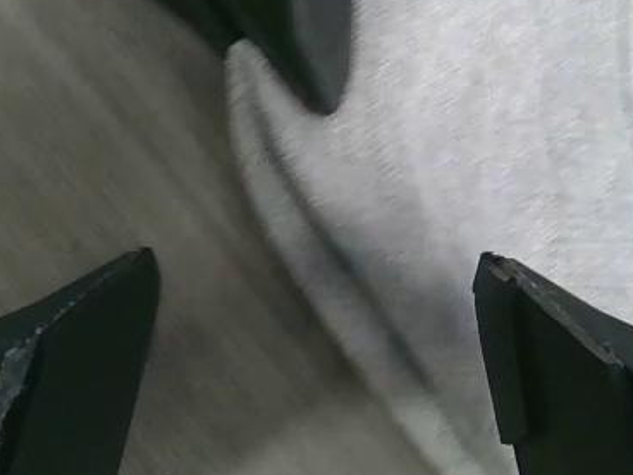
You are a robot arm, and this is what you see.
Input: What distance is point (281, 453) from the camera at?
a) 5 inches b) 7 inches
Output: b)
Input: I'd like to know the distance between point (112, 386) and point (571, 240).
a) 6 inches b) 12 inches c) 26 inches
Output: a)
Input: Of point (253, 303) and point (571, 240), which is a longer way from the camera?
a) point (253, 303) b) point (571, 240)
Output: b)
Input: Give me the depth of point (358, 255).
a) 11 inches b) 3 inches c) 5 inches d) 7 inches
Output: d)
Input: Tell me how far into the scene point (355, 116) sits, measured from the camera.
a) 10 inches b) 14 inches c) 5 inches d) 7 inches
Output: d)
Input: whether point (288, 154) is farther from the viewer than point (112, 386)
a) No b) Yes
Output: b)
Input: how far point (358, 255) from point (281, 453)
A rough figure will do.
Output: 2 inches
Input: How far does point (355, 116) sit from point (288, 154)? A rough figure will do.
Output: 1 inch
